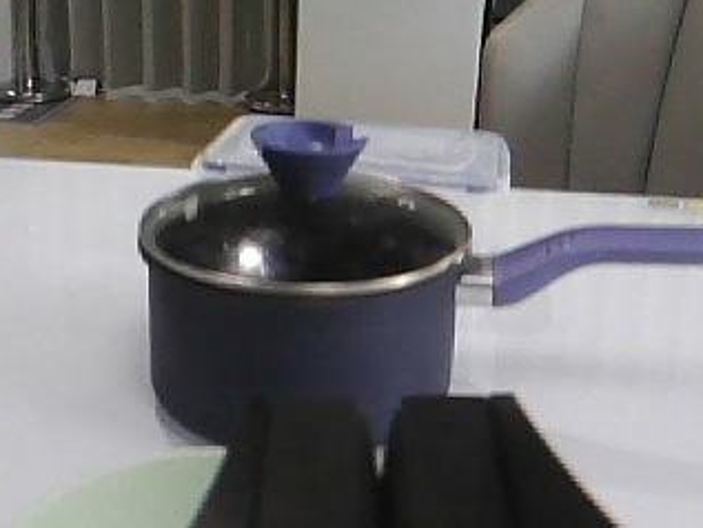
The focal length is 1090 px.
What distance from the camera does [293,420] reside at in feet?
0.36

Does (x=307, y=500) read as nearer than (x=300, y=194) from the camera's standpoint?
Yes

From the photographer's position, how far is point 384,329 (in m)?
0.52

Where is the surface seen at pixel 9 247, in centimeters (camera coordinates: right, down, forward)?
(-23.9, -1.2, 76.9)

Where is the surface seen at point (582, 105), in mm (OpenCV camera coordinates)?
(343, -236, 1610)

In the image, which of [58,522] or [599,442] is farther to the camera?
[599,442]

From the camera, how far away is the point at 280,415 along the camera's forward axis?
0.11 m

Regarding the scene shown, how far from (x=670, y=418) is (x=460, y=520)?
1.710 ft

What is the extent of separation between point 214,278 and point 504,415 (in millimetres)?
401

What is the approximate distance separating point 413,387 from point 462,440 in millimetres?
439

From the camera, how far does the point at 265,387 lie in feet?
1.71

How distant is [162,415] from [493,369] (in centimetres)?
19.0

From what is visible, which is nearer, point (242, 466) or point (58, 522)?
point (242, 466)

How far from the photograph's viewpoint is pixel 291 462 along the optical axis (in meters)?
0.10

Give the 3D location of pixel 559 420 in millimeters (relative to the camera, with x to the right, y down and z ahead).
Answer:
(110, 82, 583)

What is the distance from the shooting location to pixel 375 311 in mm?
509

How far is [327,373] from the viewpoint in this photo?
0.52 m

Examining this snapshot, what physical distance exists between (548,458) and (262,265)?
0.43 meters

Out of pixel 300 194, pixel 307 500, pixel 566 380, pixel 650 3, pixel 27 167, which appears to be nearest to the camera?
pixel 307 500

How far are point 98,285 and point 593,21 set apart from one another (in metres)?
1.08

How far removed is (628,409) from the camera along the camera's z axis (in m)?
0.60

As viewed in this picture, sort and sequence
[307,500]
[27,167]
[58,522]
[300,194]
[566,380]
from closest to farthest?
[307,500], [58,522], [300,194], [566,380], [27,167]

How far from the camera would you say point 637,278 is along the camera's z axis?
769 millimetres
